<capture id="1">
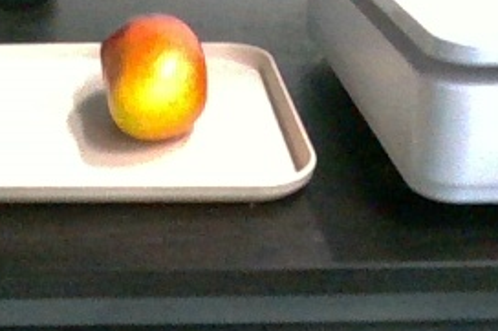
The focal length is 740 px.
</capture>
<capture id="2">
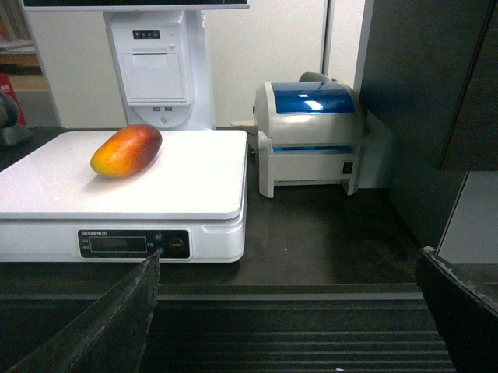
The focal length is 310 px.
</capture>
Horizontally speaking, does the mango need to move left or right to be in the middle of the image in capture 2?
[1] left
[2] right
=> 2
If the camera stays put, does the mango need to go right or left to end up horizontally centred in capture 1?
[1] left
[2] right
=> 2
